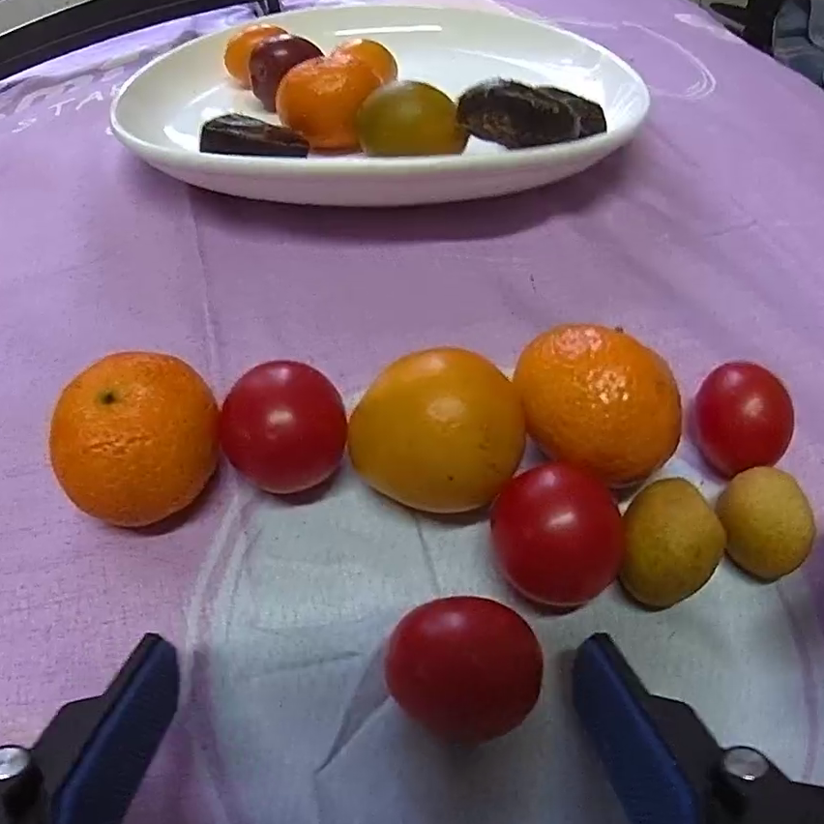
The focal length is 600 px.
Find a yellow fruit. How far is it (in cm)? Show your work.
Pixel: (439, 434)
Edges: (389, 496), (493, 365)
Span in pixels = sqrt((493 - 389)^2 + (496 - 365)^2) = 167 px
True span: about 3.6 cm
Depth = focal length * true span / span in pixels = 600 * 3.6 / 167 = 12.9 cm
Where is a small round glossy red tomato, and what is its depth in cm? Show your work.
Pixel: (466, 662)
Edges: (385, 670), (542, 670)
Span in pixels = 542 - 385 = 157 px
True span: about 2.9 cm
Depth = focal length * true span / span in pixels = 600 * 2.9 / 157 = 11.1 cm
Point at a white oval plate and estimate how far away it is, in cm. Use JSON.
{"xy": [456, 50], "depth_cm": 28.1}
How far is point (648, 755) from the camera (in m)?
0.077
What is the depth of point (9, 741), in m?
0.114
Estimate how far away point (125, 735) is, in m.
0.086
